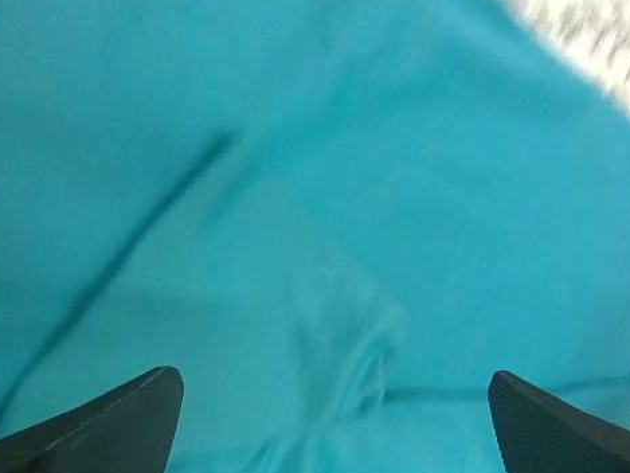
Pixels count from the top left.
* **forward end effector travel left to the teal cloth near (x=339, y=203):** 12.2 centimetres.
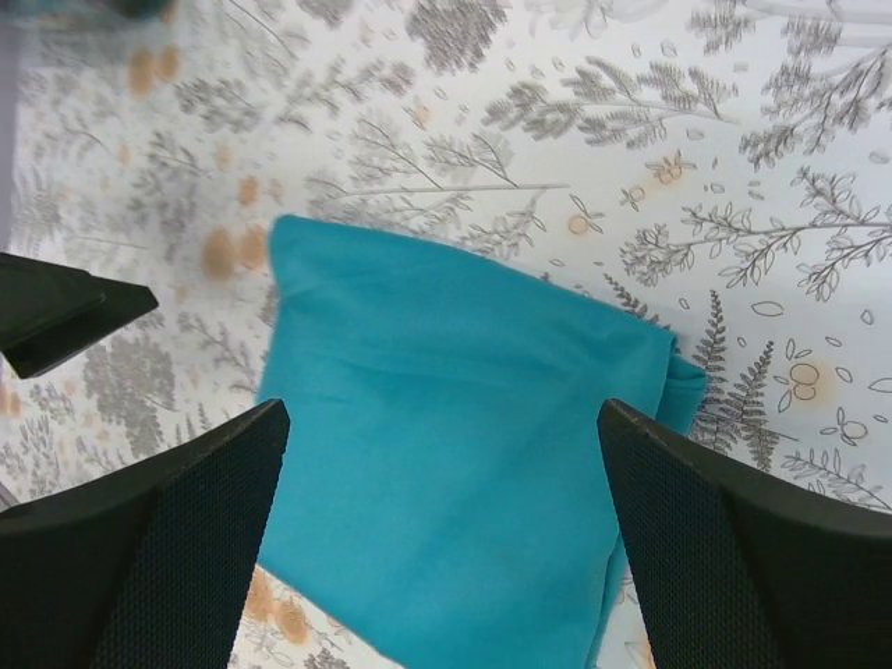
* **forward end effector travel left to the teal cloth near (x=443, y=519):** 2.1 centimetres.
